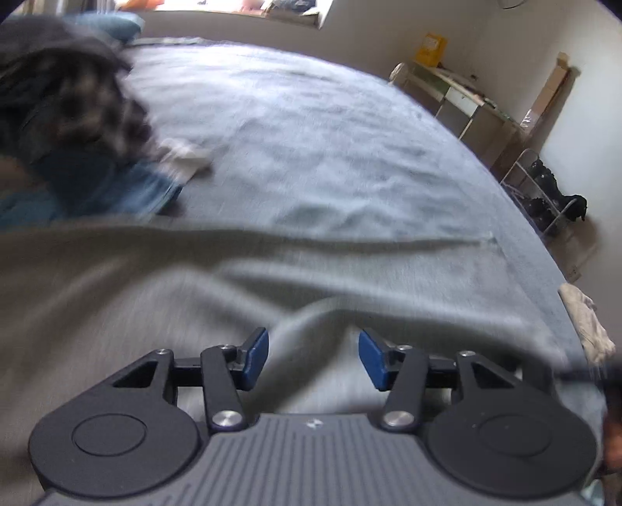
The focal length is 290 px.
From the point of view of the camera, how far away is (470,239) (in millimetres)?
477

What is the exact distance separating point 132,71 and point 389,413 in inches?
36.59

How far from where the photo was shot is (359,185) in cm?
46.9

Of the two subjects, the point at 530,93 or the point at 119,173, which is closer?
the point at 119,173

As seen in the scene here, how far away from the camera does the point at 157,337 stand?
0.667ft

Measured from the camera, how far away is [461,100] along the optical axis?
141.8 cm

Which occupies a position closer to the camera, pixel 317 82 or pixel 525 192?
pixel 317 82

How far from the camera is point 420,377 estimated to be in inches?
3.05

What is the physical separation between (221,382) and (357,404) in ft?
0.580

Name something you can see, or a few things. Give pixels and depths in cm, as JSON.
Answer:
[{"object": "bed", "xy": [311, 136], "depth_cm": 52.8}, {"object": "grey garment", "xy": [156, 296], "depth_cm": 23.1}]

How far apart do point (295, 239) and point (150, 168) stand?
22.0cm

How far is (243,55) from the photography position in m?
0.865

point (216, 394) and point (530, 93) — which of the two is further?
point (530, 93)

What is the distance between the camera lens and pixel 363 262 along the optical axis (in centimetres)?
35.2

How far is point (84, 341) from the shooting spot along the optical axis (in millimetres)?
176

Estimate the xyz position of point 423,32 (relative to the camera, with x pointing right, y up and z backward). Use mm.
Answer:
(811, 1718, -1563)

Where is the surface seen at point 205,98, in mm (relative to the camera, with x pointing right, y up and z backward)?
(-241, 354, -526)

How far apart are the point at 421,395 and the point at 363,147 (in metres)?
0.572
